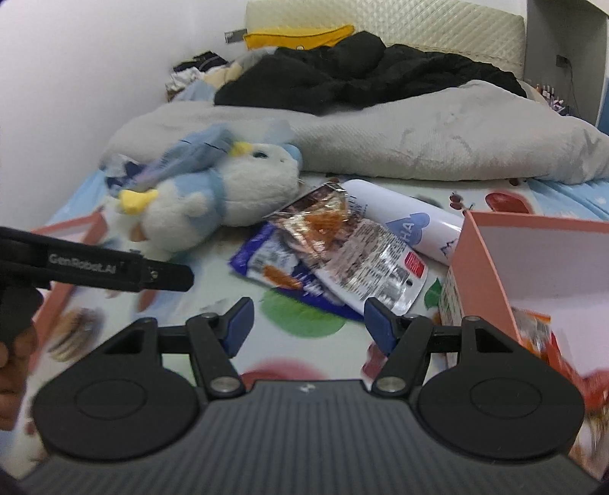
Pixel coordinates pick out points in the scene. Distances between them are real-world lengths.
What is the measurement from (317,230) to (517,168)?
38.3 cm

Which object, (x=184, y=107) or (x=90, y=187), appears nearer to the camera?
(x=90, y=187)

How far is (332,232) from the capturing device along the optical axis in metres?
0.31

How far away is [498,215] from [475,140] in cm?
28.9

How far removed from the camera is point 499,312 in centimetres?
13.8

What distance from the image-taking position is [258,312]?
287 millimetres

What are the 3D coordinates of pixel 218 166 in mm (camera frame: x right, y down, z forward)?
(-118, -90, 350)

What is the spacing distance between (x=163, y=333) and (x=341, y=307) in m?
0.22

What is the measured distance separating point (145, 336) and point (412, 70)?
2.391ft

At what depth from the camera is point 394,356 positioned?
6.8cm

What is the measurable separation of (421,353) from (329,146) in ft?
1.36

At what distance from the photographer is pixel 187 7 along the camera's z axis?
1.37 meters

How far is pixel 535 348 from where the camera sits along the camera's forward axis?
0.17 meters

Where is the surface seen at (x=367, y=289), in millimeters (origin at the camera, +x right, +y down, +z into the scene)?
(60, 55, 283)

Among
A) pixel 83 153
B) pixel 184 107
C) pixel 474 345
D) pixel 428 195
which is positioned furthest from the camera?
pixel 83 153

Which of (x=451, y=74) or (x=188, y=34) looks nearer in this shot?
(x=451, y=74)

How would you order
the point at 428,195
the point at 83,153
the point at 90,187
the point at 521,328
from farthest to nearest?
the point at 83,153 > the point at 90,187 > the point at 428,195 > the point at 521,328

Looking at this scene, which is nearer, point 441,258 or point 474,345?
point 474,345

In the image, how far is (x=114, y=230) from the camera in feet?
1.37

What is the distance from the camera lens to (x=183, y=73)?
138.8 centimetres

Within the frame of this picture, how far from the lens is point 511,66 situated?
1.20m

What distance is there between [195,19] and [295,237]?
2.09 metres

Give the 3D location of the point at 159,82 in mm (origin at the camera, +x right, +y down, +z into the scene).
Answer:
(-913, -937, 1366)
